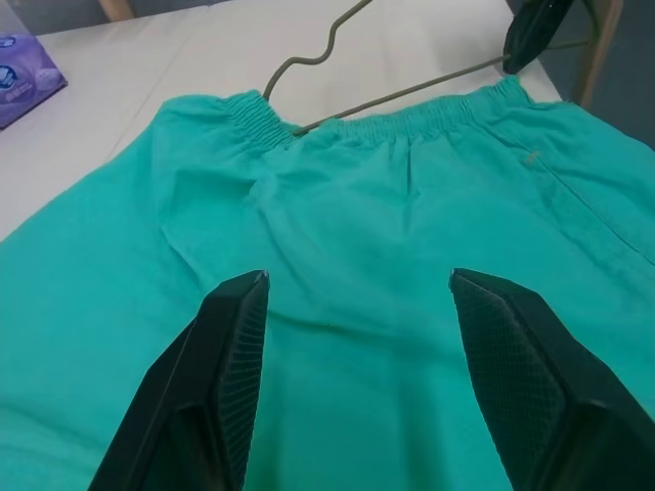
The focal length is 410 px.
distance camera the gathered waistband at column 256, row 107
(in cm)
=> Roughly 29.9 cm.
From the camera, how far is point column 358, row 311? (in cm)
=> Roughly 18.3 cm.
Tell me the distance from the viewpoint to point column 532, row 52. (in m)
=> Roughly 0.311 m.
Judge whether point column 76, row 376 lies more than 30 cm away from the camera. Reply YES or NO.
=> NO.
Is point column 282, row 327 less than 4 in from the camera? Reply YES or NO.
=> NO.
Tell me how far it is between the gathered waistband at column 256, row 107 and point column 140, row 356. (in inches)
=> Roughly 7.6 in.
